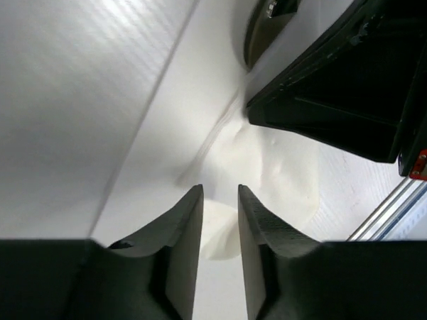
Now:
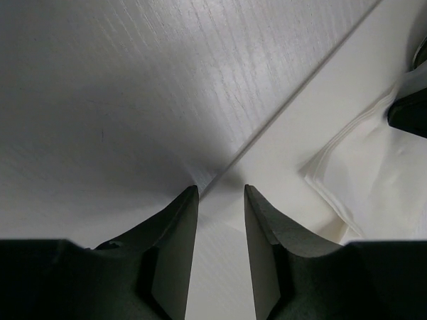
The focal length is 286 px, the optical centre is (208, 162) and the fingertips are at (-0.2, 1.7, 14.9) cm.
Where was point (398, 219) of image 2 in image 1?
[299, 199]
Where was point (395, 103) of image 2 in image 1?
[247, 104]
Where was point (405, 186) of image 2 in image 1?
[292, 170]
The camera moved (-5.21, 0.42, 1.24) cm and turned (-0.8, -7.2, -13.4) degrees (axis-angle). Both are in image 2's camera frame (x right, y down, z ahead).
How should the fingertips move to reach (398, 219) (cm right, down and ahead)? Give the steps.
Same point in image 1: (299, 199)
Lens distortion: too large to triangulate
Estimated depth ≈ 22.5 cm
Right of the camera ≈ 15.5 cm
Down from the camera ≈ 4.6 cm
Offset = (right, down, depth) − fingertips = (15.5, 4.6, 22.5) − (-0.2, 1.7, 14.9) = (15.7, 2.9, 7.6) cm
Would closing now pinch that exact spot? no
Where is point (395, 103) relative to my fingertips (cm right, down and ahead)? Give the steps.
Same point in image 1: (247, 104)
Lens distortion: small
Corrected for the turn = (247, 104) rotated by (0.8, 7.2, 13.4) degrees = (298, 113)
Disparity in x = 298 − 395 = -97 px
Pixels from centre = 298 − 208 = 90 px
Depth = (focal length × move right − pixels from centre × move ahead) ÷ disparity = (286 × (-5.21) − 90 × 1.24) ÷ (-97) = (-1490.06 − 111.6) ÷ (-97) = -1601.66 ÷ (-97) = 16.5 cm
Right of the camera ≈ 11.2 cm
Down from the camera ≈ -3.5 cm
Offset = (right, down, depth) − fingertips = (11.2, -3.5, 16.5) − (-0.2, 1.7, 14.9) = (11.4, -5.2, 1.6) cm
Would closing now pinch that exact spot? no
